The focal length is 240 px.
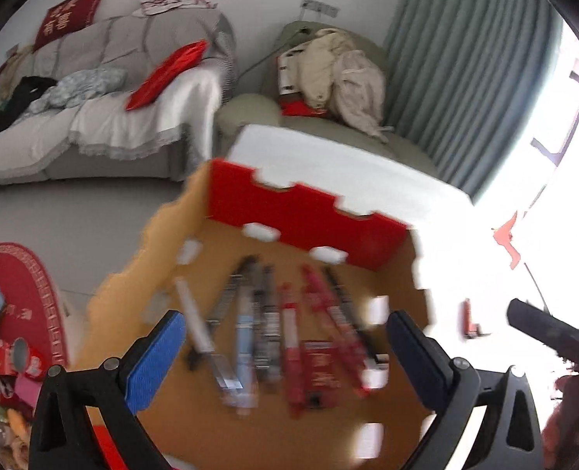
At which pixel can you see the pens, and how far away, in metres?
[276, 328], 0.196 metres

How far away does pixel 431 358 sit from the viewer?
64 mm

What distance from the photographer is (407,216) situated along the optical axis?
41.2 cm

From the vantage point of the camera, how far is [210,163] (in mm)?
218

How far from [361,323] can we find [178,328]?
188 mm

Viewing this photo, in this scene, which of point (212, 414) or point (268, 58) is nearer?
point (212, 414)

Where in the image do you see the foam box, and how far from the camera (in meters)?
(307, 212), 0.240 meters

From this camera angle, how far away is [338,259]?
0.276 m

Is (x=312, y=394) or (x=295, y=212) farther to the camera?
(x=295, y=212)

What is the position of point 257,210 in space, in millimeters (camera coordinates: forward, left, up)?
(248, 34, 26)

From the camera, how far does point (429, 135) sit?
984mm

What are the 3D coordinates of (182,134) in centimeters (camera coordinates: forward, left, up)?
(74.8, 38.4, 36.9)

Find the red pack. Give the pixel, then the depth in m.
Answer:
(321, 367), 0.182 m

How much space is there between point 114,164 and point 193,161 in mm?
388

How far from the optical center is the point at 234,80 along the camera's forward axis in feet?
3.487

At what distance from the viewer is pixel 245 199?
0.241 m

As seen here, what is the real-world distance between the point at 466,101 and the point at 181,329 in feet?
4.000

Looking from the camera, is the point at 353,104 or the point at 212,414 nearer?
the point at 212,414

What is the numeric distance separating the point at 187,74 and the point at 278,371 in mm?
883

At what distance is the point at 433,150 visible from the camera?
96.8 centimetres
